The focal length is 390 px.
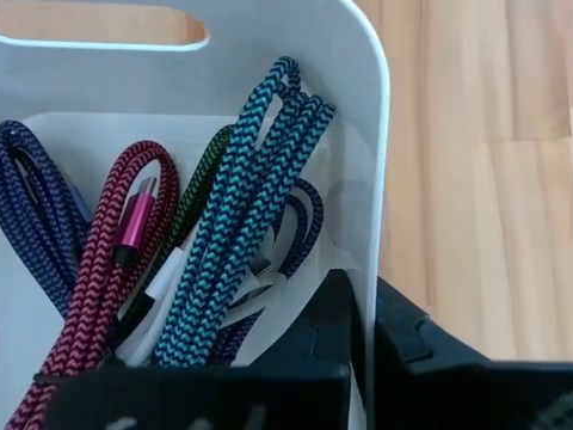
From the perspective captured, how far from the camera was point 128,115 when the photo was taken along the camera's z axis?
15.0 cm

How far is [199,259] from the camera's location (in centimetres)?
10.7

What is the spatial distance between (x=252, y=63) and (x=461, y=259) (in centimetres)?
10.9

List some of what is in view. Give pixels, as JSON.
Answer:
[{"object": "cables", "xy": [223, 227]}, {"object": "white bin", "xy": [355, 145]}]

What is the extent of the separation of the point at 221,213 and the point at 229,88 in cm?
5.4

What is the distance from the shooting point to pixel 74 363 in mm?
113

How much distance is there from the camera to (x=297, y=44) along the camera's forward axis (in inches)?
4.26

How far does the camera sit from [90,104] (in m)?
0.146

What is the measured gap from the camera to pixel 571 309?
153 millimetres

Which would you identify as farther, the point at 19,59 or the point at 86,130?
the point at 86,130

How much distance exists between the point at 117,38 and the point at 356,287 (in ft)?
0.428

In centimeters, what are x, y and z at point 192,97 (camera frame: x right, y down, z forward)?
(-3.3, -4.2, 14.2)

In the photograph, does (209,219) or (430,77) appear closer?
(209,219)

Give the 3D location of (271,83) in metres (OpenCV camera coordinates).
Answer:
(-0.004, -0.037, 0.109)

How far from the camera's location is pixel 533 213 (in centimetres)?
15.3

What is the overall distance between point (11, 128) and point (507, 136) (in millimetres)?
186

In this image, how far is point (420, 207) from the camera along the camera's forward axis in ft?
0.499

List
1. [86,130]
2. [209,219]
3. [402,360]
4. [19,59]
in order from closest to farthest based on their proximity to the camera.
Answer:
[402,360] < [209,219] < [19,59] < [86,130]
